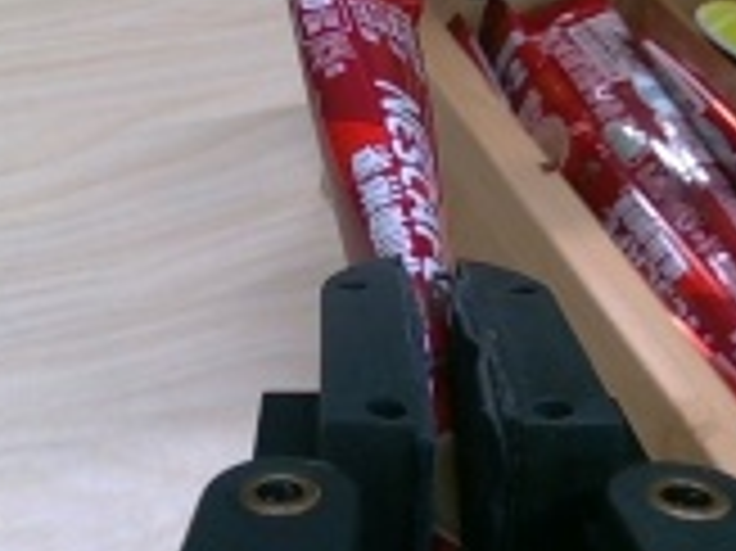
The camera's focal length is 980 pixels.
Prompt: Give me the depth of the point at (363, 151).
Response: 0.134 m

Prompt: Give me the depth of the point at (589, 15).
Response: 0.257 m

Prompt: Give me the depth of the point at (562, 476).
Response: 0.078 m

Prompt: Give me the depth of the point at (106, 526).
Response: 0.218 m

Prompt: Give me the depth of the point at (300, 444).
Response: 0.087 m

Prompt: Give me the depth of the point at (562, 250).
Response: 0.193 m

